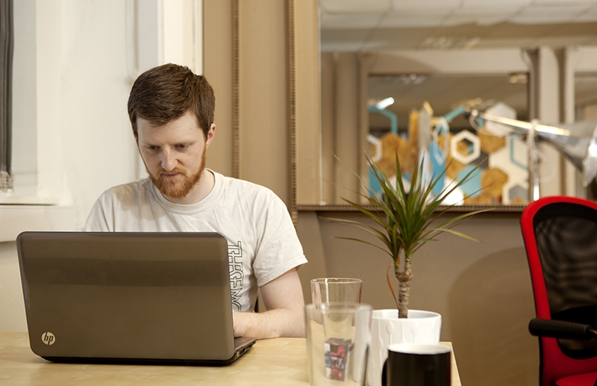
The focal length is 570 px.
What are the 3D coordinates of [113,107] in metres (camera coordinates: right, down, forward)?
(-0.71, -0.33, 2.16)

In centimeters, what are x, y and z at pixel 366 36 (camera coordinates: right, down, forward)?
(63, -146, 532)

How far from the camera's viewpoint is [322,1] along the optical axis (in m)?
4.46

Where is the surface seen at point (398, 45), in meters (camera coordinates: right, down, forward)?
(0.98, -1.44, 5.56)

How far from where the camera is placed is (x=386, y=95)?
5.93 metres

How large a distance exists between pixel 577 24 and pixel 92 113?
14.8 feet

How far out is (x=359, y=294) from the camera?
85 cm

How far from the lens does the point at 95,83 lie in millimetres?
2104

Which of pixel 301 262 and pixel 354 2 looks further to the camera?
pixel 354 2

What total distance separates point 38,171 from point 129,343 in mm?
1131

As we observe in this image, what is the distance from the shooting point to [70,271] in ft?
2.93

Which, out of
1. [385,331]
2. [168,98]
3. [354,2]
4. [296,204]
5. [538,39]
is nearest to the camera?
[385,331]

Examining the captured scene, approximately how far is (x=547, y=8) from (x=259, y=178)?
11.4ft

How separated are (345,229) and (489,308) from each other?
61cm

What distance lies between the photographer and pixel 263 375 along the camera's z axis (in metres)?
0.85

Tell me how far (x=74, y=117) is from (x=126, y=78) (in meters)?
0.28

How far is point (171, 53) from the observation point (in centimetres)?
215

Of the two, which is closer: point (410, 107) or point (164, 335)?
point (164, 335)

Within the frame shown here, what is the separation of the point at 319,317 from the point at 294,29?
180 cm

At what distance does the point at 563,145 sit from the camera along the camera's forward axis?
2.81m

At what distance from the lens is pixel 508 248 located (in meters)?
2.11

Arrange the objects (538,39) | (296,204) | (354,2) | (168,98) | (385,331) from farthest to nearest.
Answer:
(538,39) → (354,2) → (296,204) → (168,98) → (385,331)

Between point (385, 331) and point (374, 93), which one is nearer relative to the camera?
point (385, 331)
